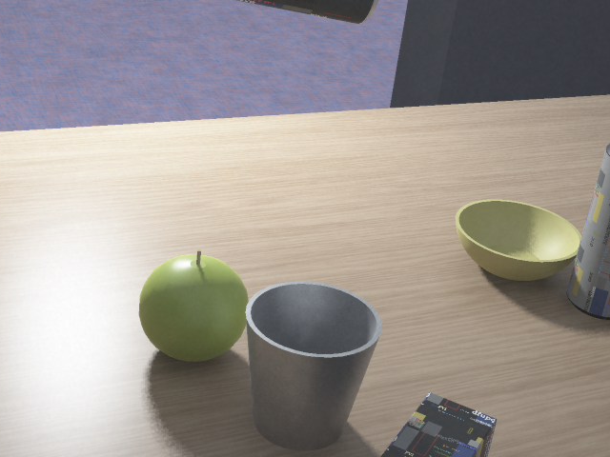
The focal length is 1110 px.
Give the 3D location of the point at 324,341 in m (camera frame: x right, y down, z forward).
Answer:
(0.012, 0.072, 0.703)

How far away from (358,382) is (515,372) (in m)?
0.163

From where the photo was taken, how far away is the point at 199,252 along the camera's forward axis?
2.342ft

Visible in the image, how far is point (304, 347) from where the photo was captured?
2.319 feet

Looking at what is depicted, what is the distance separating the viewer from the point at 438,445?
2.084ft

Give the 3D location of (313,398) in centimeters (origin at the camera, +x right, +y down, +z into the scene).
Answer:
(0.5, 9.9, 64.4)

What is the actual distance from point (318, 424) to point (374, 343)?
6.1 centimetres

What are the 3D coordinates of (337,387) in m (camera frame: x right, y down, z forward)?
(0.019, 0.093, 0.644)

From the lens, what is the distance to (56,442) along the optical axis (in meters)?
0.652

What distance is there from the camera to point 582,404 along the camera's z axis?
749 millimetres

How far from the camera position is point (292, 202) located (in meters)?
0.962

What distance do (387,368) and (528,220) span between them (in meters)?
0.245

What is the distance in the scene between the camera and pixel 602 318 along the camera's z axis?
0.849 m

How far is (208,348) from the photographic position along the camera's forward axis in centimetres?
71.2

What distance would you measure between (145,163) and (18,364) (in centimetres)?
31.9

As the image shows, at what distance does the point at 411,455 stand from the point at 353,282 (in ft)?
0.813

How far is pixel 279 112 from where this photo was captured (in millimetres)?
2765

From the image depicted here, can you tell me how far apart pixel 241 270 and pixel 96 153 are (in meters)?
0.228

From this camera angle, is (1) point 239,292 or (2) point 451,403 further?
(1) point 239,292
